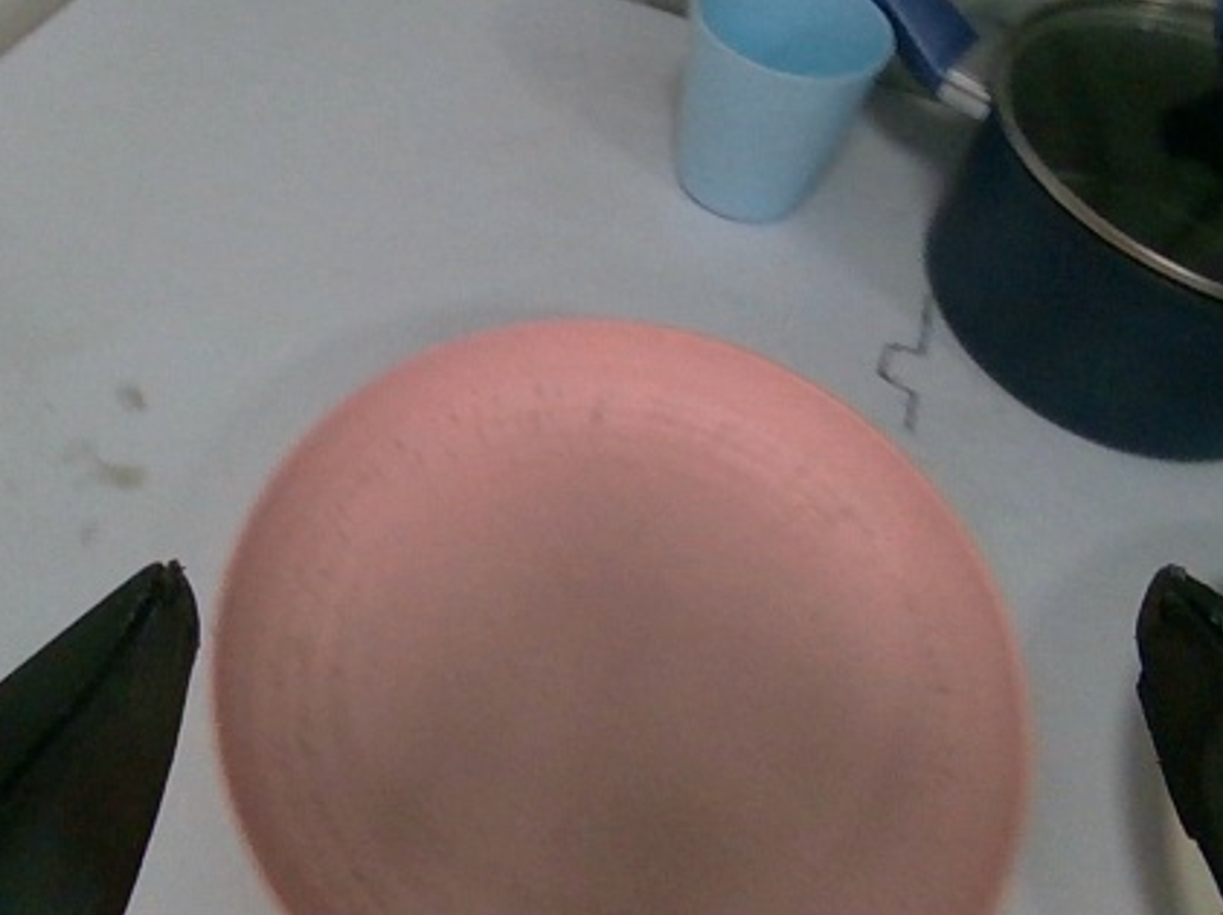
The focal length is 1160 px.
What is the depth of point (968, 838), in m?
0.310
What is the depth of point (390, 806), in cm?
31.0
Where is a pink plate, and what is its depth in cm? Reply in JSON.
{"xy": [626, 698], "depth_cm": 34.2}
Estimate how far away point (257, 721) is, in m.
0.309
